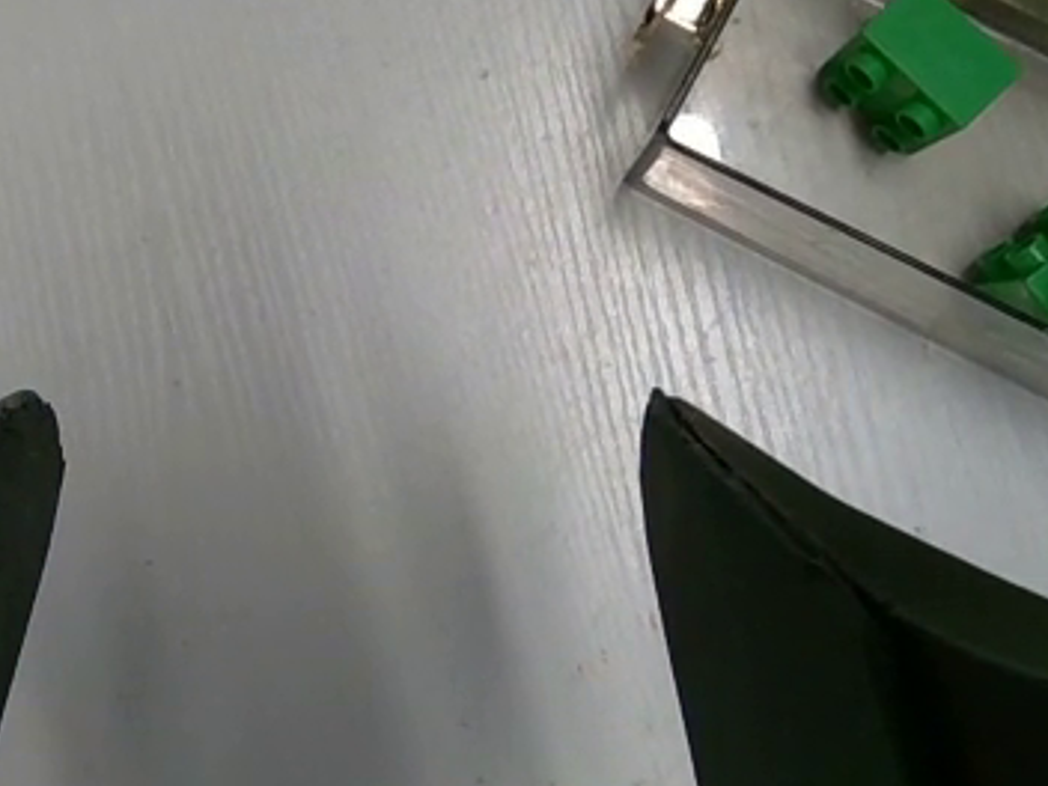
- Tapping the stray green brick located at (x=921, y=69) on its left edge sends it which way, away from the centre or toward the centre of the image?
A: toward the centre
B: away from the centre
- B
- If we cropped this photo down to only its left half, would the stray green brick located at (x=921, y=69) still be in it?
A: no
B: yes
- A
